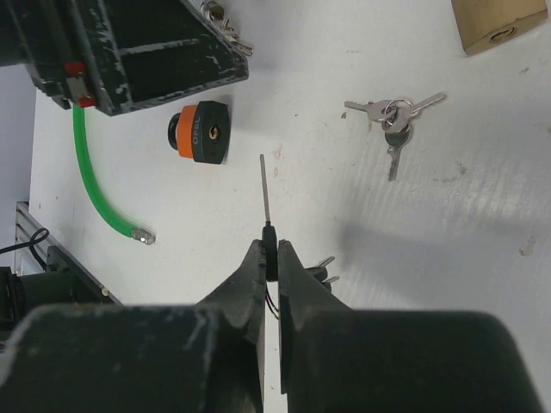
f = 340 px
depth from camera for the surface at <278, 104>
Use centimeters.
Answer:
22.8 centimeters
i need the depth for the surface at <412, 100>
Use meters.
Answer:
0.172 meters
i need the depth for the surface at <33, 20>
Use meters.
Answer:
0.137 meters
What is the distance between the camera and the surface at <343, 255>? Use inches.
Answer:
7.8 inches
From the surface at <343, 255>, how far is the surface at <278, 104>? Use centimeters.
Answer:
11.0 centimeters
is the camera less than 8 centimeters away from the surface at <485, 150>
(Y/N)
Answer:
N
